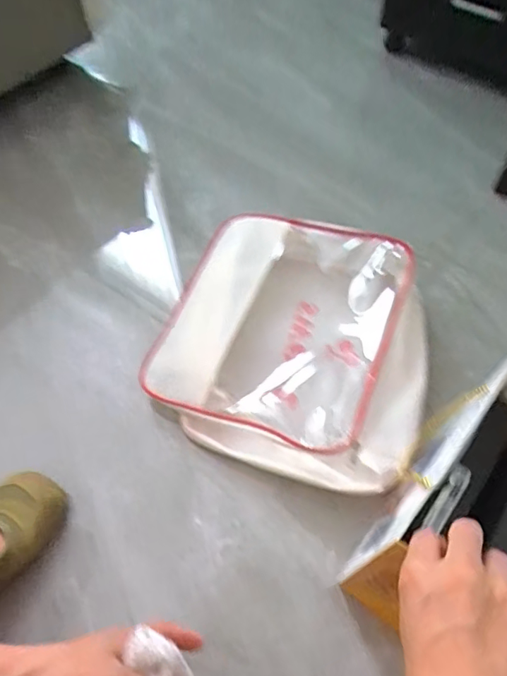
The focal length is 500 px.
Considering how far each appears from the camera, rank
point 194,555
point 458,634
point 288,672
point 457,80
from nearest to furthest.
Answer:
point 458,634 → point 288,672 → point 194,555 → point 457,80

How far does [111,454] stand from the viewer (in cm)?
65.7

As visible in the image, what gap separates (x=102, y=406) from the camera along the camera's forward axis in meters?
0.700

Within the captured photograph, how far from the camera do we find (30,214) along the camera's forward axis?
106.0 centimetres

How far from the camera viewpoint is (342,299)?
2.369 feet

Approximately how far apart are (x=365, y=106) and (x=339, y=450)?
37.78 inches

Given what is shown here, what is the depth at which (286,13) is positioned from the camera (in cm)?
106.8

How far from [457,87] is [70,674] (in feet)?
3.562

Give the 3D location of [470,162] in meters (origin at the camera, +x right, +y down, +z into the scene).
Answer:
(0.433, -0.350, 1.001)

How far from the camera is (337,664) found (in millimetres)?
523

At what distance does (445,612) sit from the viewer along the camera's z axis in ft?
0.869

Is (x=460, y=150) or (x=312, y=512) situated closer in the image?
(x=312, y=512)

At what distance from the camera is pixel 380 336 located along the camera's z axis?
65.3 cm

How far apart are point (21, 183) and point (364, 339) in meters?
0.744

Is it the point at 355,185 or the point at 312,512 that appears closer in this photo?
the point at 312,512

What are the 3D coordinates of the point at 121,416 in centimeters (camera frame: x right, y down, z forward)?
(-18.1, 10.8, 68.6)

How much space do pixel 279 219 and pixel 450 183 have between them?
0.455 metres

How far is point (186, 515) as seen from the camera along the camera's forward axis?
0.610m

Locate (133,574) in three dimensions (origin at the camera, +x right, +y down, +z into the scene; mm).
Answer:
(-136, 269, 571)

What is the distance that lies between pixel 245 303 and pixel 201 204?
0.648 m

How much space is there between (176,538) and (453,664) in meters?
0.400

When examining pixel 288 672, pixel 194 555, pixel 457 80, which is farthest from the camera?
pixel 457 80

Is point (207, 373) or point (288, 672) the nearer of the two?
point (288, 672)
